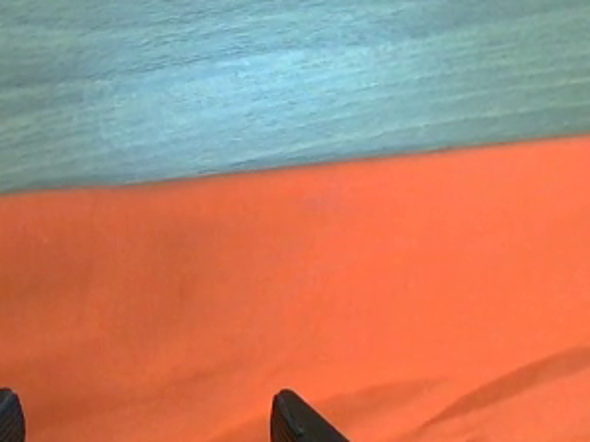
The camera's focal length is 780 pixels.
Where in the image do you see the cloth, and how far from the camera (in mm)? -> <328, 322>, 236 mm
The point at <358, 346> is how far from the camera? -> 241 mm
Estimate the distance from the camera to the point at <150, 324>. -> 213 mm
